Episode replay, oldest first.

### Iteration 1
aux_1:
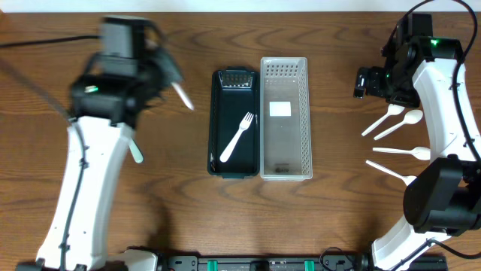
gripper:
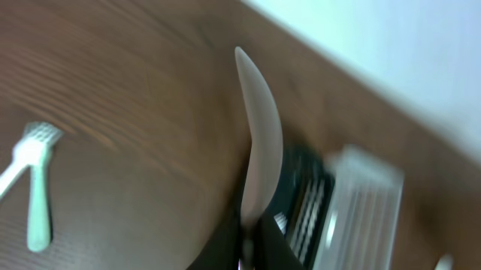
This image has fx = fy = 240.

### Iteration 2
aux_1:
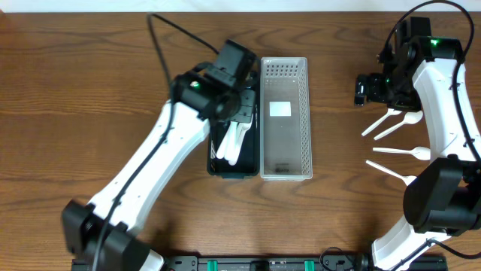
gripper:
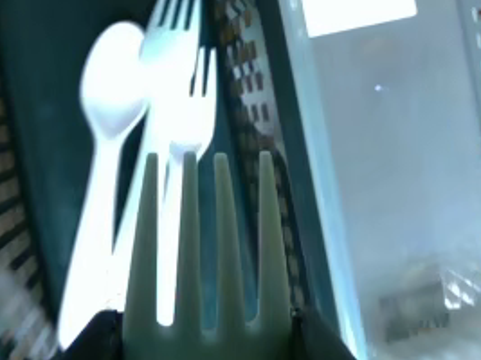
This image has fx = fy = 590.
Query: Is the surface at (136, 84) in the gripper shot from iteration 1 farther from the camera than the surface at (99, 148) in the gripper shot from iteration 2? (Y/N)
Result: Y

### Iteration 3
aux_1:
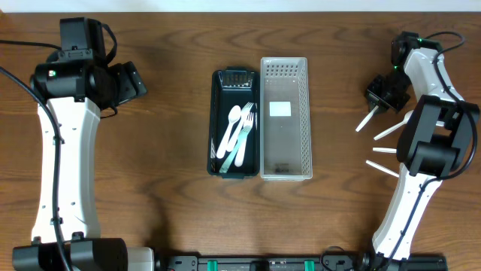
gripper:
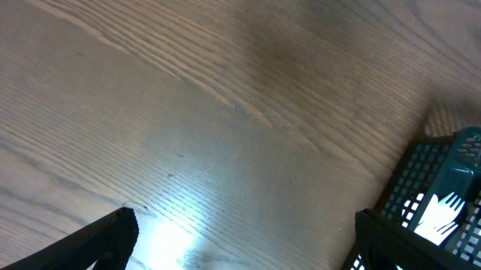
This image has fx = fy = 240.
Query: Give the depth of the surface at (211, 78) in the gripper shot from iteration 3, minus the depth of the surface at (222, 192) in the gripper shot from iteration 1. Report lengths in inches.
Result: -2.1 inches
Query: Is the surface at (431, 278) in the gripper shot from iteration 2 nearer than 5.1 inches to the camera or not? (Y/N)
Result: N
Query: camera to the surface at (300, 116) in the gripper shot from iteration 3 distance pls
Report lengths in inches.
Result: 13.2 inches
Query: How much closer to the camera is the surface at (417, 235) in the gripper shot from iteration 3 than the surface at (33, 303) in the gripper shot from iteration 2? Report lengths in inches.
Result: 7.4 inches
